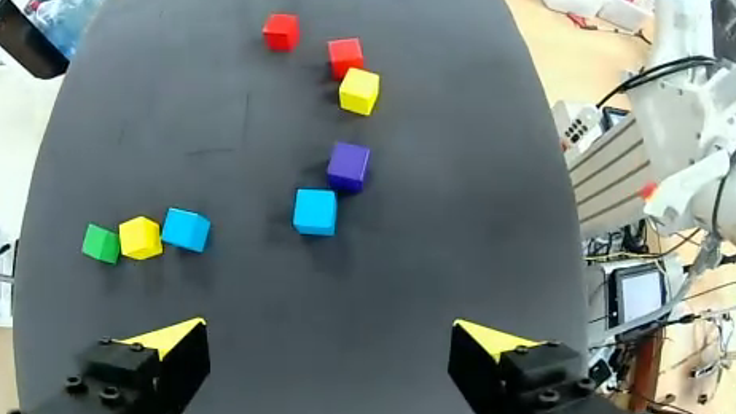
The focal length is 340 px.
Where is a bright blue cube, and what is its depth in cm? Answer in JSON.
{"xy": [314, 204], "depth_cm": 26.5}
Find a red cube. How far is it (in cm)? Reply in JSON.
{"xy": [282, 27], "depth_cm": 32.8}
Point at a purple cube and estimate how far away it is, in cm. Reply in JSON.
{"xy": [349, 160], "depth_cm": 27.4}
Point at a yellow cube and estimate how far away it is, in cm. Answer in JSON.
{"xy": [360, 85], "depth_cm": 29.5}
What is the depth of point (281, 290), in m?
0.276
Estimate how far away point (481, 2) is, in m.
0.361
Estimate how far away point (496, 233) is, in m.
0.273
